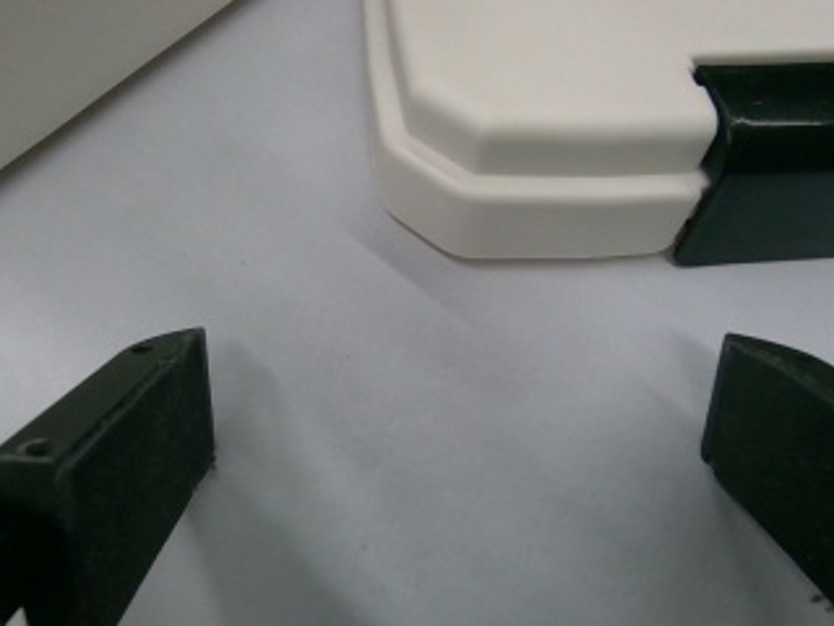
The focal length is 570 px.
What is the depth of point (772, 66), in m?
0.098
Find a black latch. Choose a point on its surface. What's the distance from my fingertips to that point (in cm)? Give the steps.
Where the fingertips would meet: pixel (445, 345), depth: about 11.2 cm
Black latch: pixel (827, 157), depth: about 9.6 cm
Ahead = object depth - fingertip depth = 9.6 - 11.2 = -1.6 cm
Right of the fingertips: about 6.4 cm
Down from the fingertips: about -3.3 cm
Total distance = sqrt(ahead^2 + right^2 + down^2) = sqrt((-1.6)^2 + 6.4^2 + (-3.3)^2) = 7.4 cm
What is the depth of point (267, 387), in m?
0.104
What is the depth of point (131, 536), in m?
0.064
